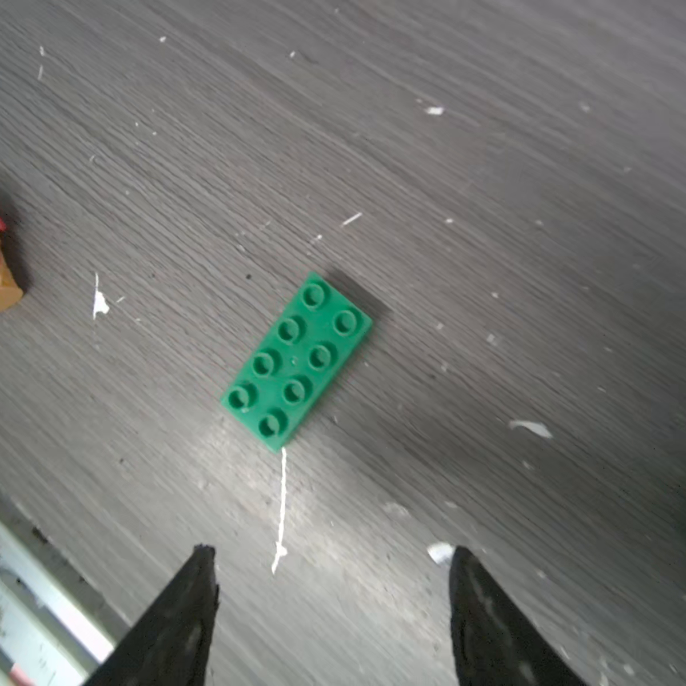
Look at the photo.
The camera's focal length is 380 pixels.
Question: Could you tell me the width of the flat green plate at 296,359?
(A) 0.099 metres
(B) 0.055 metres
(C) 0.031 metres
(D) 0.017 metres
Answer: C

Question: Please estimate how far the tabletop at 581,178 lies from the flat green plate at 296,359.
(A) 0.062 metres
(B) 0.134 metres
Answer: B

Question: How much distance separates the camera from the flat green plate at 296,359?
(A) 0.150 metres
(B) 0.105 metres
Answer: A

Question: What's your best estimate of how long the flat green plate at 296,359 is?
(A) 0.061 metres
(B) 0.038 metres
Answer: A

